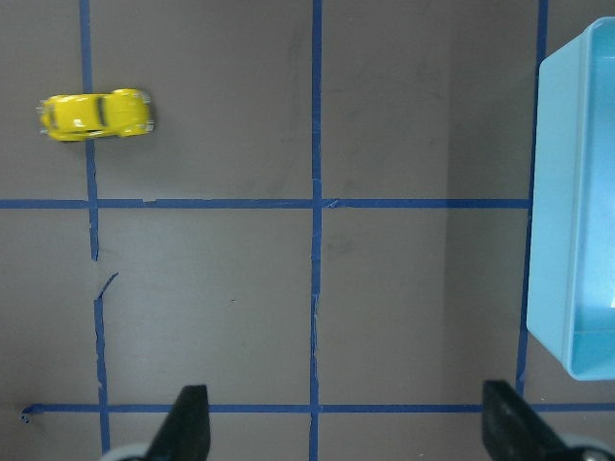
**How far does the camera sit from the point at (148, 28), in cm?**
about 47.2 centimetres

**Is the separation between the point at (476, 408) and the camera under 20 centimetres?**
nope

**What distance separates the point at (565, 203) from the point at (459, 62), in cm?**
about 18.2 centimetres

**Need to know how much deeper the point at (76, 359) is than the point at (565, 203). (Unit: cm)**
about 10.4 centimetres

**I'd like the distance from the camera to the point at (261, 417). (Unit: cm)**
about 52.9 centimetres

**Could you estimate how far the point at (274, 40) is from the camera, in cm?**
about 47.2 centimetres

